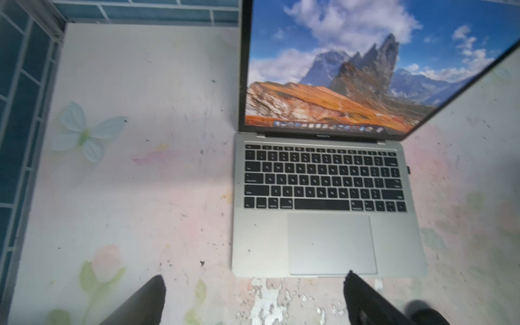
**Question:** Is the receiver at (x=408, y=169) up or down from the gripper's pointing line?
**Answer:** down

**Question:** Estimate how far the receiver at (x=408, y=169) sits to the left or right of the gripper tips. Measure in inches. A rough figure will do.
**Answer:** 11 to the right

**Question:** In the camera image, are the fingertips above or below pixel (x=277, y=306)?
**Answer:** above

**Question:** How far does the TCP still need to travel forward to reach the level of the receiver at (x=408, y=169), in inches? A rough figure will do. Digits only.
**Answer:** 9

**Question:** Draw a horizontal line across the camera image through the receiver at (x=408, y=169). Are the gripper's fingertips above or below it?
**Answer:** below

